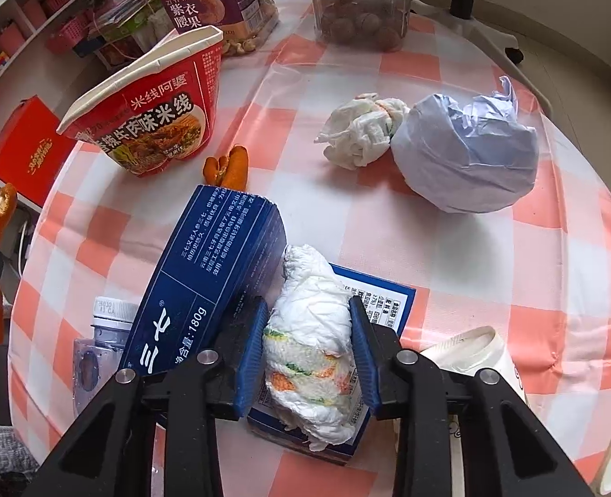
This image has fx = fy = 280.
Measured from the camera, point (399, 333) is 12.2 cm away.
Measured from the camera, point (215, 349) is 8.6 cm away.
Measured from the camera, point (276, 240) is 12.3 cm away.
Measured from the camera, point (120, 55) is 77.7 cm away.
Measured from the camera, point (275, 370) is 10.0 cm away.
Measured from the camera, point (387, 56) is 20.9 cm away.
